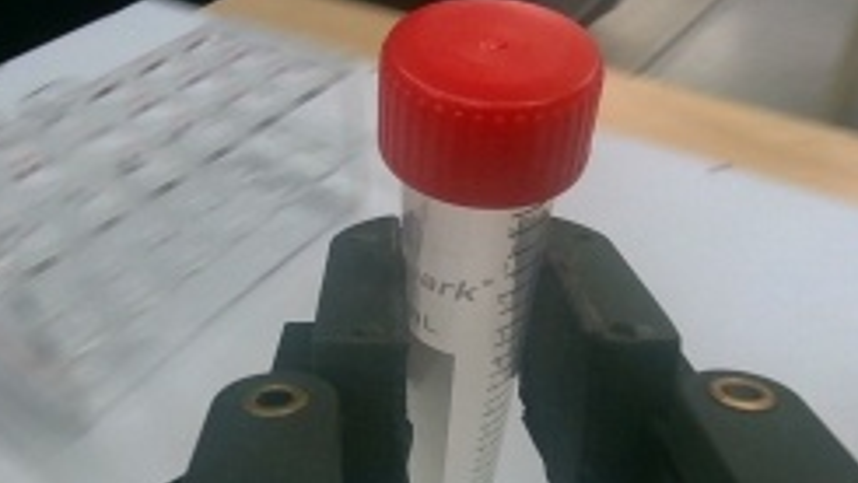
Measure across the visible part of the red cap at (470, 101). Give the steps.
True span ≈ 1.9 cm
Endpoints: (380, 95), (593, 110)
Apparent span = √((593 − 380)² + (110 − 95)²) = 214 px
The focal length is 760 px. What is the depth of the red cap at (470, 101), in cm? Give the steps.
Distance = focal length × true span ÷ apparent span = 760 × 1.9 ÷ 214 = 6.7 cm
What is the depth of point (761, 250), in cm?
31.5
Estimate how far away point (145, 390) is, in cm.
27.2
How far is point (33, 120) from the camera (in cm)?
27.8
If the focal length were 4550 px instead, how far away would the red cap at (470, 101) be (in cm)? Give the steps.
Distance = focal length × true span ÷ apparent span = 4550 × 1.9 ÷ 214 = 40.4 cm
